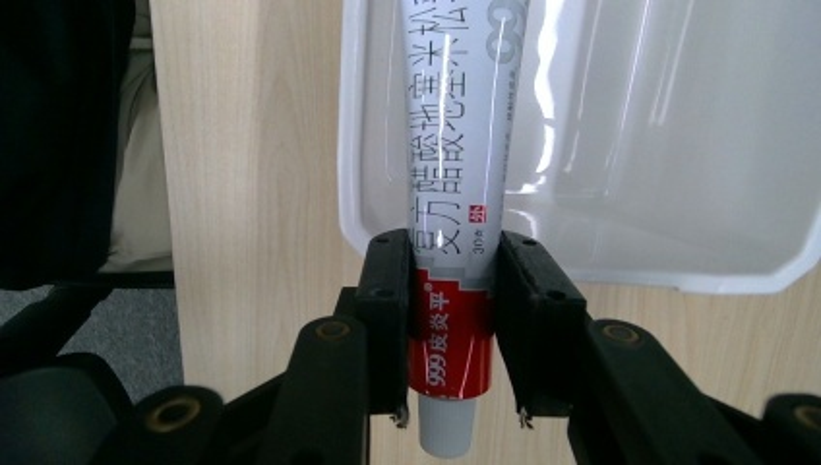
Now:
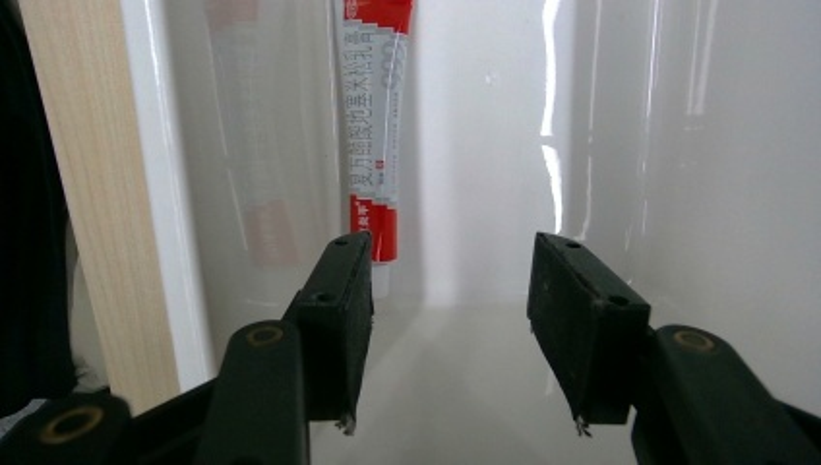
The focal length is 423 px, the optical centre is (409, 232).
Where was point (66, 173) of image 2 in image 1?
[157, 44]
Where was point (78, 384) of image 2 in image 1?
[109, 260]
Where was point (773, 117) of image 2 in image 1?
[724, 70]
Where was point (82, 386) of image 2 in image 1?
[113, 262]
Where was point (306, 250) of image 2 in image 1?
hidden
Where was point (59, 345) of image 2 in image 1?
[102, 217]
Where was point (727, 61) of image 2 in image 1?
[696, 21]
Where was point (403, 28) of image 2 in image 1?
out of view
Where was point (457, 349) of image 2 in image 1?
hidden
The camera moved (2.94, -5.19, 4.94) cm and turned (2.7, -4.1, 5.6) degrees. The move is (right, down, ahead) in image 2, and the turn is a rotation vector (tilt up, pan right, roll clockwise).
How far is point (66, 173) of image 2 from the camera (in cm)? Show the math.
In image 1: (157, 44)
Lens distortion: small
With the camera's turn undone = (157, 44) rotated by (-2.7, 4.1, -5.6) degrees = (185, 97)
Parallax in x = 185 - 66 = 119 px
Pixels from centre = 185 - 409 = -224 px
Depth = (focal length · move right - pixels from centre · move ahead) / parallax = (423 · 2.94 - (-224) · 4.94) / 119 = (1243.62 - (-1106.56)) / 119 = 2350.18 / 119 = 19.7 cm
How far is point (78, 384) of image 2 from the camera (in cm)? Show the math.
In image 1: (109, 260)
Lens distortion: small
With the camera's turn undone = (109, 260) rotated by (-2.7, 4.1, -5.6) degrees = (156, 305)
Parallax in y = 305 - 384 = -79 px
Pixels from centre = 305 - 232 = 73 px
Depth = (focal length · move down - pixels from centre · move ahead) / parallax = (423 · (-5.19) - 73 · 4.94) / (-79) = (-2195.37 - 360.62) / (-79) = -2555.99 / (-79) = 32.4 cm
